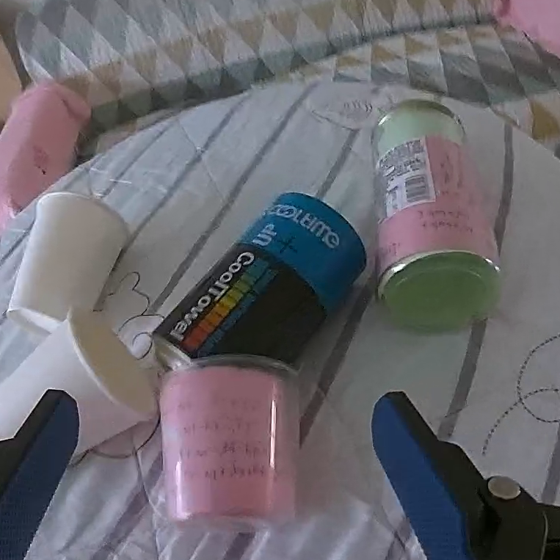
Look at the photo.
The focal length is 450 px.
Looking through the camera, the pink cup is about 16.8cm away.
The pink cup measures 5.8cm across.
